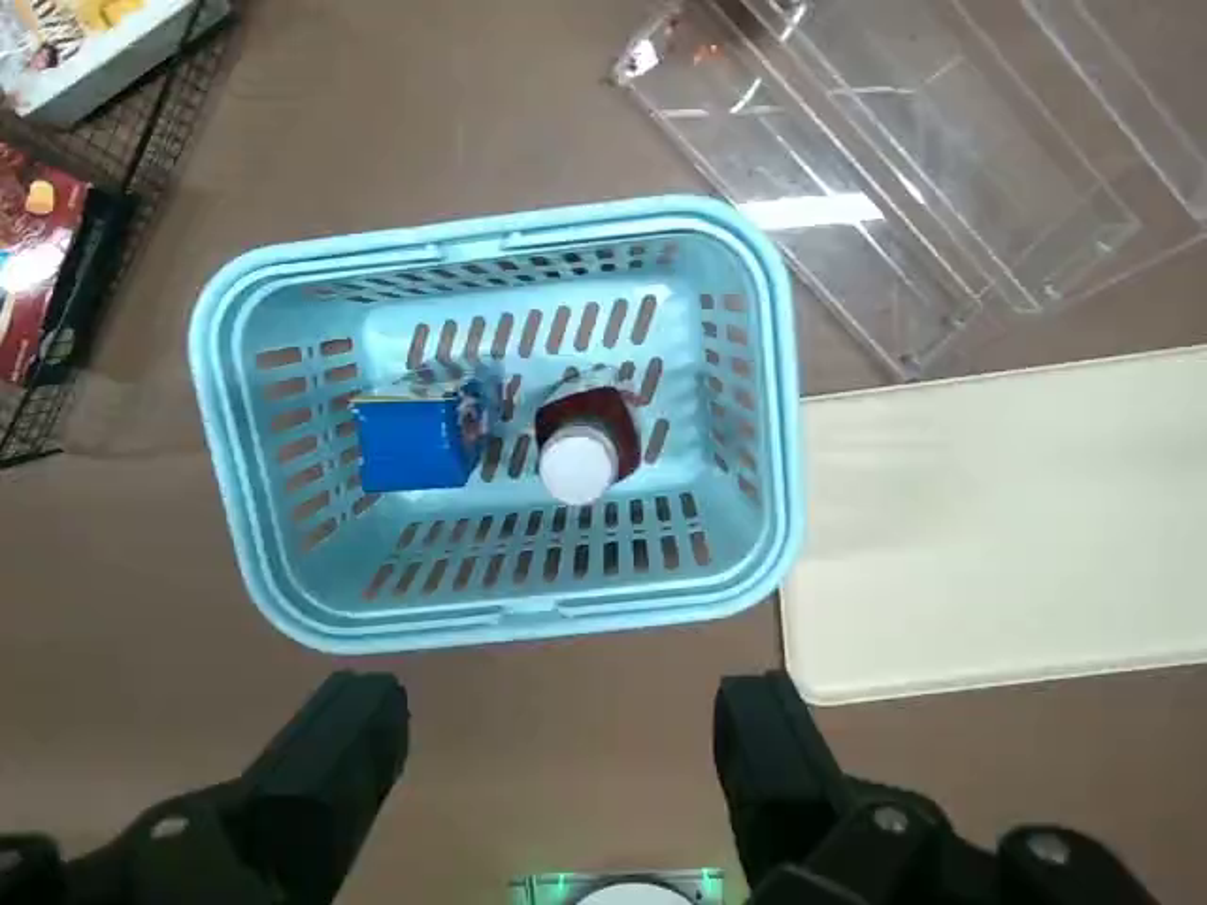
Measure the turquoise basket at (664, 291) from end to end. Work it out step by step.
Real span ≈ 31.9 cm
Edge pixels: (213, 462), (796, 395)
Span in pixels = √((796 − 213)² + (462 − 395)²) = 587 px
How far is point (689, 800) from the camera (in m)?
0.65
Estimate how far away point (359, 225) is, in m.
0.54
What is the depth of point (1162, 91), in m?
0.51
